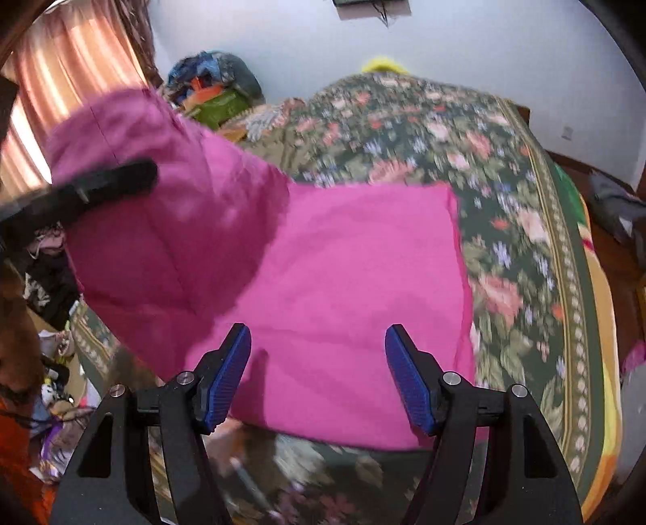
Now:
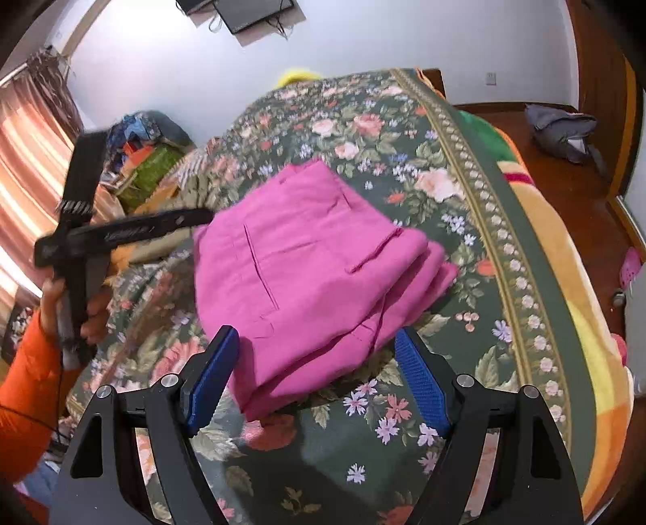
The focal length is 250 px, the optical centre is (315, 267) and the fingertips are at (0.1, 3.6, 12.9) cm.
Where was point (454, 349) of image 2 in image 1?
[533, 372]
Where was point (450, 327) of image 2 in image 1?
[533, 352]
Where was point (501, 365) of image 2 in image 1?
[556, 394]
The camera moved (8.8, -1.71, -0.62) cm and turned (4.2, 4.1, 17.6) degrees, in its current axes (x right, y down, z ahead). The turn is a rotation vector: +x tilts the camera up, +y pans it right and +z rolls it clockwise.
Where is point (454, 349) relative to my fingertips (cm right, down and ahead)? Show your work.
Same point in image 1: (533, 372)
Lens distortion: too large to triangulate
Depth ≈ 14.0 cm
Right of the camera ≈ 9.2 cm
Down from the camera ≈ 5.4 cm
From the fingertips = (right, down, depth) − fingertips = (9.2, 5.4, 14.0) − (0.1, 3.6, 12.9) = (9.1, 1.8, 1.1) cm
Is that point where the fingertips would close? no
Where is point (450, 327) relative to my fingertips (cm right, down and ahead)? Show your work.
Same point in image 1: (533, 352)
Lens distortion: too large to triangulate
Depth ≈ 15.2 cm
Right of the camera ≈ 9.4 cm
Down from the camera ≈ 4.1 cm
From the fingertips = (right, down, depth) − fingertips = (9.4, 4.1, 15.2) − (0.1, 3.6, 12.9) = (9.3, 0.5, 2.3) cm
Is that point where the fingertips would close? no
